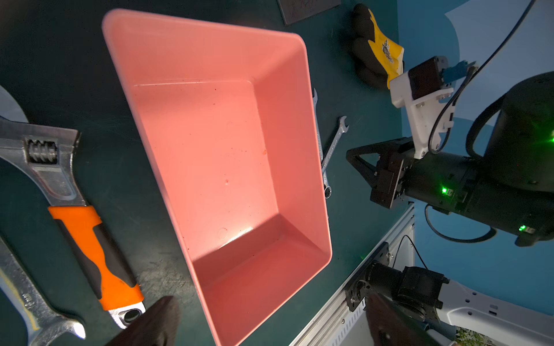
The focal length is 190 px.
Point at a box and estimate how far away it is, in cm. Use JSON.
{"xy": [209, 150], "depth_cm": 21.9}
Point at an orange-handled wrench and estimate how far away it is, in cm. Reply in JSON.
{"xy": [93, 251], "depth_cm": 15.8}
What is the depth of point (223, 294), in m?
0.219
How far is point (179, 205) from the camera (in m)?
0.204
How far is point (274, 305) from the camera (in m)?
0.199
